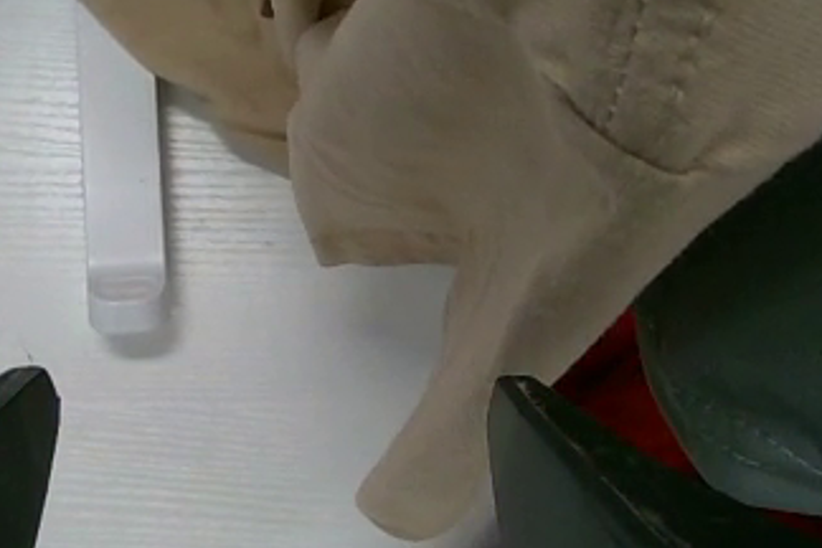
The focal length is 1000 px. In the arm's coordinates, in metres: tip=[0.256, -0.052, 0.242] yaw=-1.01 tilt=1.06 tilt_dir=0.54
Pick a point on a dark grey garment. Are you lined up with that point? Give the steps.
Dark grey garment: at (805, 320)
Where the gripper would land, going straight down: (266, 431)
Gap right in the image ≈ 0.088 m
Gap up in the image ≈ 0.012 m
Image right, in the arm's axes = (cos(yaw), sin(yaw)) = (cos(-1.01), sin(-1.01)) = (0.532, -0.847)
Image up, in the arm's axes = (-sin(yaw), cos(yaw)) = (0.847, 0.532)
Move = gap right * image right + gap up * image up = 0.088 * (0.532, -0.847) + 0.012 * (0.847, 0.532) = (0.057, -0.068) m
Target = tip + move = (0.256, -0.052) + (0.057, -0.068) = (0.313, -0.120) m
Distance to move = sqrt(0.057^2 + (-0.068)^2) = 0.089 m
Lined up (within 0.02 m)? 0.089 >= 0.02, so no
